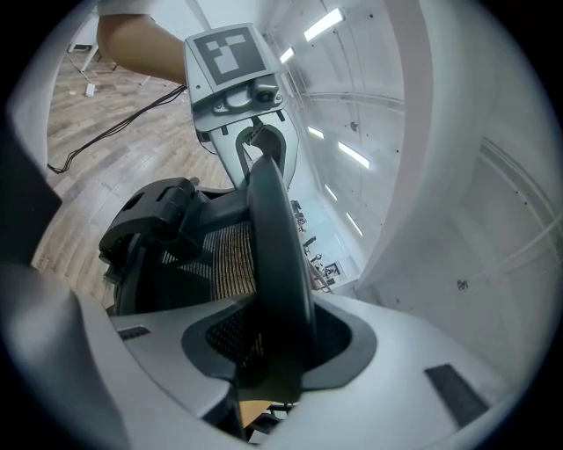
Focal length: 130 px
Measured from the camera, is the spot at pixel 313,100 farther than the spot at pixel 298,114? No
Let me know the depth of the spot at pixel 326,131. 4.28 meters
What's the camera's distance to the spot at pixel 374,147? 2.58 meters
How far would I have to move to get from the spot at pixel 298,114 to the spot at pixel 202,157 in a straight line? 4.32 meters
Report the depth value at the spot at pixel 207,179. 1.95 meters
